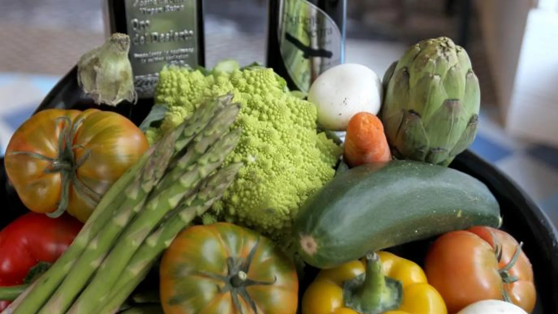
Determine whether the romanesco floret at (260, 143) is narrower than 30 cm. yes
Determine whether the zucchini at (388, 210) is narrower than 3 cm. no
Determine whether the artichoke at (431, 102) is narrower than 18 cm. yes
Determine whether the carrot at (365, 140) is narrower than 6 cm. yes
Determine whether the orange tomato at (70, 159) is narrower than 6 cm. no
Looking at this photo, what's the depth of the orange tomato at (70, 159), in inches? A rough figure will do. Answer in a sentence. The orange tomato at (70, 159) has a depth from the camera of 30 in.
